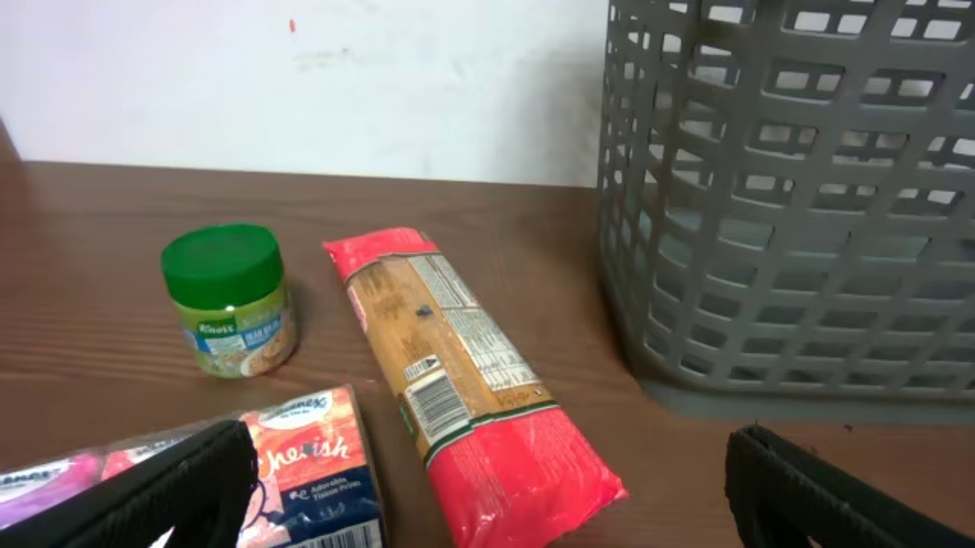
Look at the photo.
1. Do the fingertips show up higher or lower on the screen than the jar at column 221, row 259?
lower
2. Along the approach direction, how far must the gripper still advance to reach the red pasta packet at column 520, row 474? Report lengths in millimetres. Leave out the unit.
103
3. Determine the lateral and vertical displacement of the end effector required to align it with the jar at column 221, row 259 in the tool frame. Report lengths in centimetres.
left: 15.9 and down: 4.7
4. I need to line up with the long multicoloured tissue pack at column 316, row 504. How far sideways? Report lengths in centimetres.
left: 7.1
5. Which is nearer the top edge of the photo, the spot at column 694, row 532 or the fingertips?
the fingertips
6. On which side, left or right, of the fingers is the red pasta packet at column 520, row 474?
right
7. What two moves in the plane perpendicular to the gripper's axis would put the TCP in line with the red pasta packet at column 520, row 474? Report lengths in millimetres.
right: 15 and down: 121
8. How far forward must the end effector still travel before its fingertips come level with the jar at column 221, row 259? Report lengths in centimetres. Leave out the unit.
19.3
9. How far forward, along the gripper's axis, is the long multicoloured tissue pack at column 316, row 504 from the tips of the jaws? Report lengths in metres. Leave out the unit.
0.068
